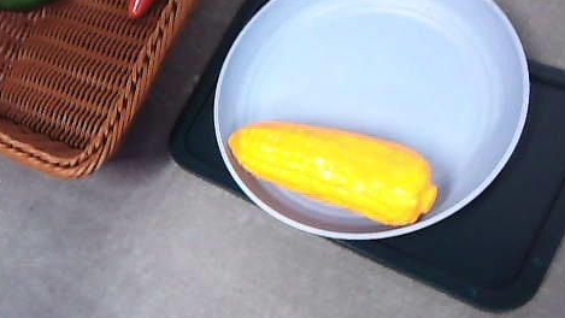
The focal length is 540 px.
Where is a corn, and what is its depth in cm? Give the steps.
Location: (376, 177)
Opposite edges: (240, 129), (435, 199)
Span in the image = sqrt((435 - 240)^2 + (199 - 129)^2) = 207 px
Real span: about 13.1 cm
Distance from the camera = focal length * real span / span in the image = 540 * 13.1 / 207 = 34.2 cm
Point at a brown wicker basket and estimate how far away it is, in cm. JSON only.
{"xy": [47, 84], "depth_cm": 46.0}
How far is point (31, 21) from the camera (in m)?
0.479
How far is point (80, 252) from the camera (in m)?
0.418
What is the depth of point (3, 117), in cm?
46.2
